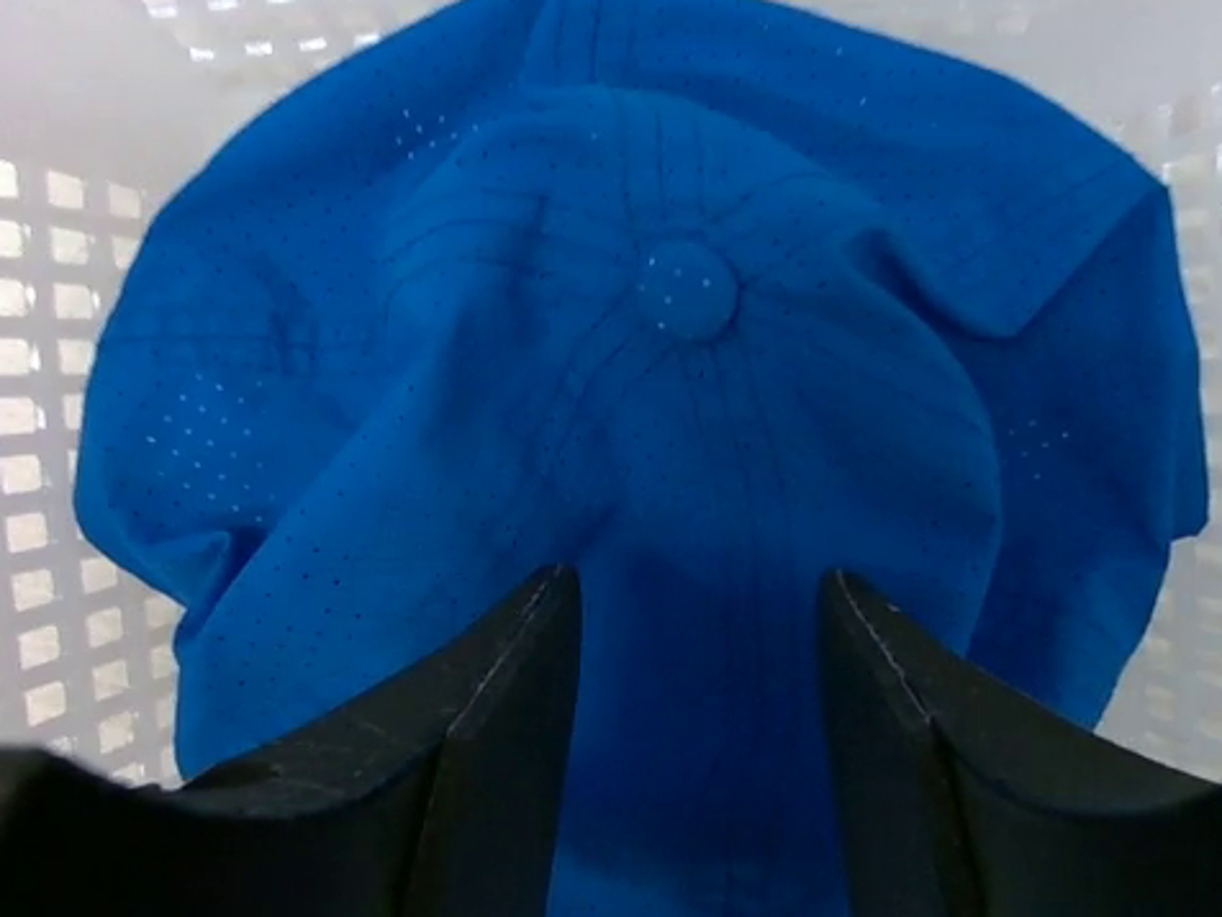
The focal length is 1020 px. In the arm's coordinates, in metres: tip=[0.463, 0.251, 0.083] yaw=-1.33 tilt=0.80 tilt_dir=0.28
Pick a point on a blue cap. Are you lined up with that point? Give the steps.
Blue cap: at (689, 294)
Spot straight below the gripper: (679, 569)
Gap right in the image ~ 0.001 m
Gap up in the image ~ 0.041 m
Image right, in the arm's axes = (cos(yaw), sin(yaw)) = (cos(-1.33), sin(-1.33)) = (0.238, -0.971)
Image up, in the arm's axes = (-sin(yaw), cos(yaw)) = (0.971, 0.238)
Move = gap right * image right + gap up * image up = 0.001 * (0.238, -0.971) + 0.041 * (0.971, 0.238) = (0.040, 0.009) m
Goal = tip + move = (0.463, 0.251) + (0.040, 0.009) = (0.503, 0.260) m
Distance to move = sqrt(0.040**2 + 0.009**2) = 0.041 m
Lined up (within 0.02 m)? 0.041 >= 0.02, so no
